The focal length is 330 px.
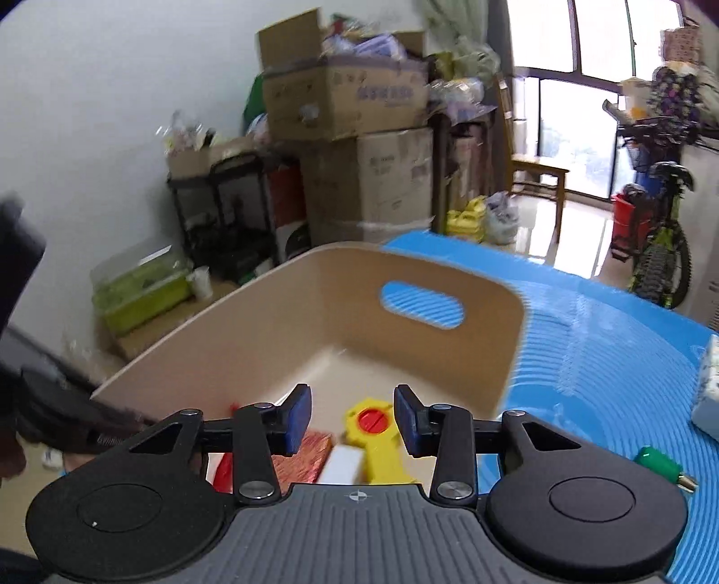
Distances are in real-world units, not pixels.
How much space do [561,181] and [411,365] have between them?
1.749 metres

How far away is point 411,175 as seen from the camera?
3.383 ft

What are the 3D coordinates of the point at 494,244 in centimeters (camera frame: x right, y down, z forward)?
(67.9, -36.3, 157.9)

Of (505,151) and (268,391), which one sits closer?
(268,391)

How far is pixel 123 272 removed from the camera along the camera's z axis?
0.882 metres

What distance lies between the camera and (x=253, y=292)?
26.3 cm

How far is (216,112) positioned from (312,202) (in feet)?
1.979

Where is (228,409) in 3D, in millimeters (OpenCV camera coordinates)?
(-114, 82, 269)

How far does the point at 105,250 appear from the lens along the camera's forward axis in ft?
2.900

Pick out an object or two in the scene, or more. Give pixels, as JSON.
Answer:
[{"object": "white carton", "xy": [707, 386]}]

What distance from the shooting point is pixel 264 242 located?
1060mm

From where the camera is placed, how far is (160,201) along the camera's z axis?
999 millimetres

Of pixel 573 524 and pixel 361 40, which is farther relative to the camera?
pixel 361 40

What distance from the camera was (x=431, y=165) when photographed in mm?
1108

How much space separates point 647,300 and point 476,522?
624 millimetres

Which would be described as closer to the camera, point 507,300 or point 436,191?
point 507,300

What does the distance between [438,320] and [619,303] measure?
30.0 centimetres

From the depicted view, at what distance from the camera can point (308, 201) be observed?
1.041 meters
